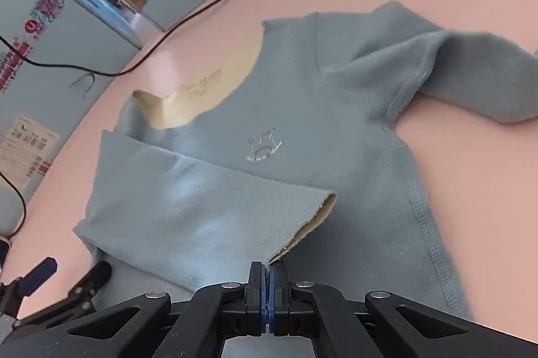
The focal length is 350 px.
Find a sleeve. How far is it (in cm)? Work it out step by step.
Position in the image: (189, 222)
Endpoints: (184, 289), (218, 166)
Span in the image = √((218 − 184)² + (289 − 166)²) = 128 px
True span ≈ 9.1 cm
Distance from the camera = focal length × true span / span in the image = 350 × 9.1 / 128 = 24.9 cm
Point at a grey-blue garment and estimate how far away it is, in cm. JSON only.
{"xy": [331, 83], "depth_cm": 21.2}
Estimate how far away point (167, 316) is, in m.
0.09
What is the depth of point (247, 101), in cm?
25.9
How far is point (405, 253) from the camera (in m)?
0.16
